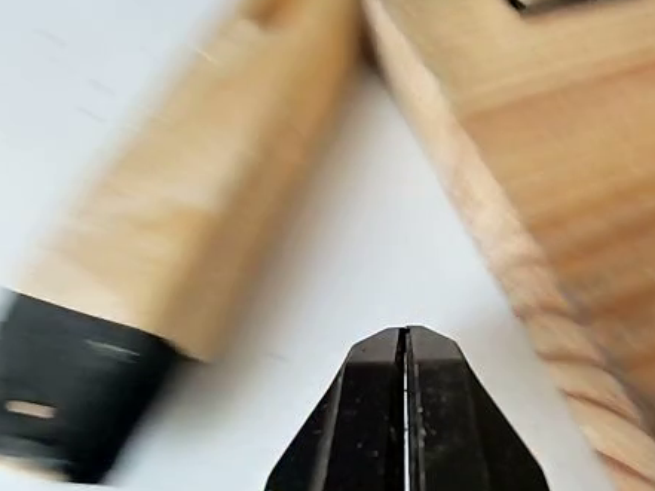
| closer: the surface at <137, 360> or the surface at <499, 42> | surface at <137, 360> |
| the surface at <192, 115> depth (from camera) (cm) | 12 |
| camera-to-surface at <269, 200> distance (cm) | 12 |
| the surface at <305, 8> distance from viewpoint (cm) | 14 |
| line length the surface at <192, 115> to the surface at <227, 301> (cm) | 5 |
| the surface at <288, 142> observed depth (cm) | 13 |
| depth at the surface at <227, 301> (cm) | 11 |
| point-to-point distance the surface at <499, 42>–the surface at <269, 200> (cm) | 8 |
